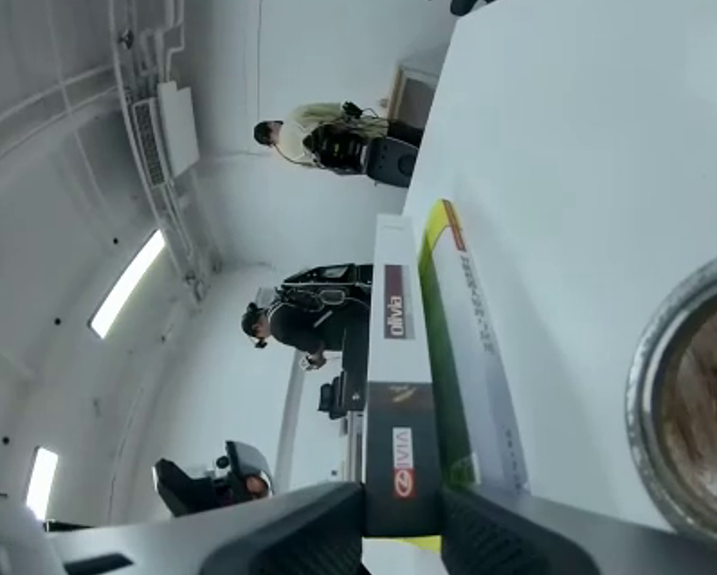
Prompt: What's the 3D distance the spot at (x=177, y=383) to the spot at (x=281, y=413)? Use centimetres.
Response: 140.3 centimetres

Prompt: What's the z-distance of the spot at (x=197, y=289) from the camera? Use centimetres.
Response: 373.5 centimetres

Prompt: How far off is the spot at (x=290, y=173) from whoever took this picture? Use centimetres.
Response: 338.7 centimetres

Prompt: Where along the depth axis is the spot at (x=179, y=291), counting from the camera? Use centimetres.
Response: 343.8 centimetres

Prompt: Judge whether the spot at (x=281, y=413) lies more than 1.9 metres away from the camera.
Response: yep

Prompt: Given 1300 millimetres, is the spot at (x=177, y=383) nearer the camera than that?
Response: nope

